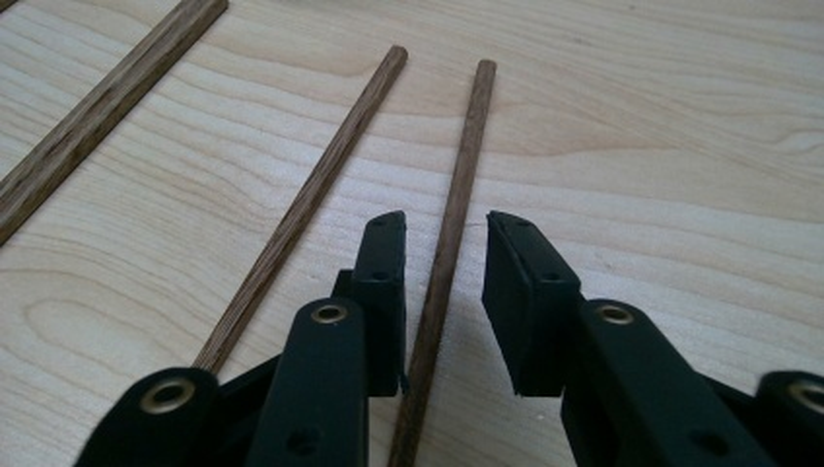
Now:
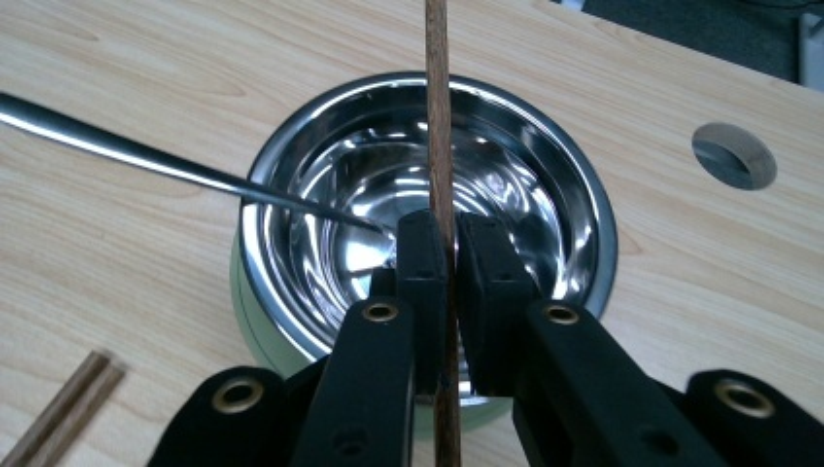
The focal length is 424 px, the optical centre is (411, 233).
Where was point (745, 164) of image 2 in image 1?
out of view
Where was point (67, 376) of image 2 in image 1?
out of view
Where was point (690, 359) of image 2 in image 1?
out of view
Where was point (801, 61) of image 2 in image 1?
out of view
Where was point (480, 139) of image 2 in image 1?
out of view
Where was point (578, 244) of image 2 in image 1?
out of view
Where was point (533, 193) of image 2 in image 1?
out of view
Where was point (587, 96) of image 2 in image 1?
out of view
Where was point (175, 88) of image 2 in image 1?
out of view
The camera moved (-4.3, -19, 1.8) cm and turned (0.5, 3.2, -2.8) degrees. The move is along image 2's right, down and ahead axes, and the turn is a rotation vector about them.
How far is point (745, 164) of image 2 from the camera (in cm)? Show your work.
Match in image 1: out of view, so can't triangulate
Estimated depth ≈ 26.5 cm
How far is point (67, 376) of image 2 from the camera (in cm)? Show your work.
Match in image 1: out of view, so can't triangulate
Estimated depth ≈ 16.6 cm
